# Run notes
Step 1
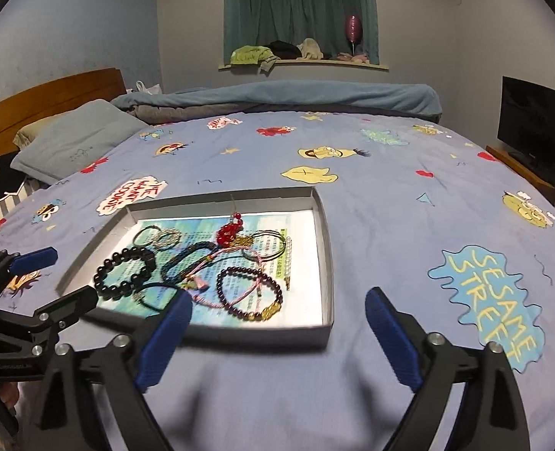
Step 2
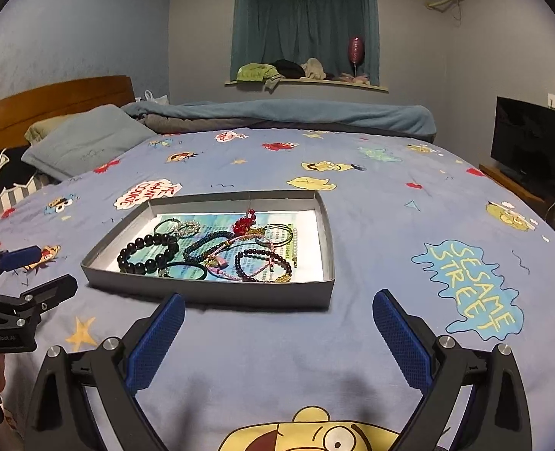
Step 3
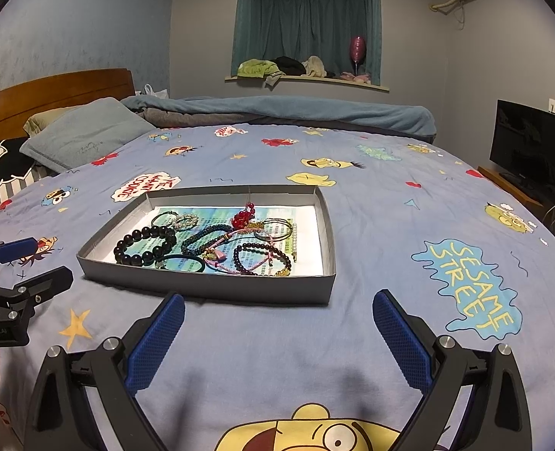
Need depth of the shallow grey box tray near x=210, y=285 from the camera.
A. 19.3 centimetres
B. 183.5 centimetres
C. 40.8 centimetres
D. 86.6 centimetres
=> A.
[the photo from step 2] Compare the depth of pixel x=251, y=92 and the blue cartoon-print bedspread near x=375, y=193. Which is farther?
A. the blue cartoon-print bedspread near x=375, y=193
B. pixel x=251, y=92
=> B.
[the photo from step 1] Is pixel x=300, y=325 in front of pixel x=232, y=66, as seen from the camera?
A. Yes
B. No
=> A.
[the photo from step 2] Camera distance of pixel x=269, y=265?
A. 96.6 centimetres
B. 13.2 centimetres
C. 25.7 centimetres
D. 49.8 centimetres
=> C.
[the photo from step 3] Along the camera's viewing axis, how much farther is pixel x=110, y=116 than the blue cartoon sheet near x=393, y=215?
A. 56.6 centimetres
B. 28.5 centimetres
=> A.
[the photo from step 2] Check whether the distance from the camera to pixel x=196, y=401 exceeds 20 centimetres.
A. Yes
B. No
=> B.
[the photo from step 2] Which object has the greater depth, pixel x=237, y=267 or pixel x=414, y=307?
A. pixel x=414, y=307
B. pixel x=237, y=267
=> B.
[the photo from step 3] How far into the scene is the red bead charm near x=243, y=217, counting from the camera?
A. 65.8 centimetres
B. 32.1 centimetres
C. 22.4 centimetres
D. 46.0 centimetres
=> B.
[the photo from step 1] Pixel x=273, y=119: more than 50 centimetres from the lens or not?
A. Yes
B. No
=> A.
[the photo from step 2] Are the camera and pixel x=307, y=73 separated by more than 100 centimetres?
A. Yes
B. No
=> A.
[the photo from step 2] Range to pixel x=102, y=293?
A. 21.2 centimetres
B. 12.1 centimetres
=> A.
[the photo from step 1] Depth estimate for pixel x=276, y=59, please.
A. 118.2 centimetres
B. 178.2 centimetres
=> B.
